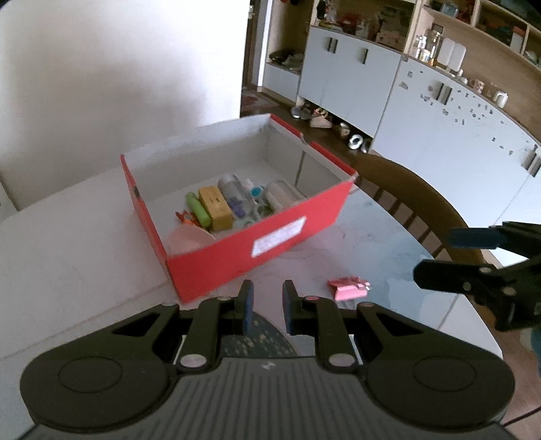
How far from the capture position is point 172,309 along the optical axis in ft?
0.290

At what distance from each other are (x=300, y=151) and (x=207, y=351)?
0.398 meters

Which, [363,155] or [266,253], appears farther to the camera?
[363,155]

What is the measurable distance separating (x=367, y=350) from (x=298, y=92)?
2.813m

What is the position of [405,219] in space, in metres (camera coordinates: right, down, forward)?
(0.360, -0.013, 0.591)

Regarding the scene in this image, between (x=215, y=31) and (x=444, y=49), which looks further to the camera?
(x=444, y=49)

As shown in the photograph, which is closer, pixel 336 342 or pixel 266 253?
pixel 336 342

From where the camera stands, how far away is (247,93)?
278.7cm

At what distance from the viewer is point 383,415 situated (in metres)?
0.038

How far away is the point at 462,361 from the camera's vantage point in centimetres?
4.6

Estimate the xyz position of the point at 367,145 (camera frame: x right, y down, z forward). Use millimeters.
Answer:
(898, -718, 2083)

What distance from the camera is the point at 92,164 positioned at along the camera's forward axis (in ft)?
3.172

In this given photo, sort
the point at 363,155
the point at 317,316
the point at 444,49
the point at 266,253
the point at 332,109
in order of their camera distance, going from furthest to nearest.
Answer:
1. the point at 332,109
2. the point at 444,49
3. the point at 363,155
4. the point at 266,253
5. the point at 317,316

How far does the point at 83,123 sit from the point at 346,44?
6.807ft

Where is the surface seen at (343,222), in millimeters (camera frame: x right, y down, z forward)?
(133, -4, 432)

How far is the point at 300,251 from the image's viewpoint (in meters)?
0.380

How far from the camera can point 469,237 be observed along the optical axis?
0.162 meters

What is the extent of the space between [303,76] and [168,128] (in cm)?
178.8

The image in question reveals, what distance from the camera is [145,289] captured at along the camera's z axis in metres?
0.306

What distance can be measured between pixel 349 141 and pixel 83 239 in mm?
2229

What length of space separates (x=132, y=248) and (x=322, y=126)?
234.2cm

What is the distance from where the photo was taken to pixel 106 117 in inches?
34.43

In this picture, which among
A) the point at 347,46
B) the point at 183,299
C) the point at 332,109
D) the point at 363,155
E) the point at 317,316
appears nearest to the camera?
the point at 317,316
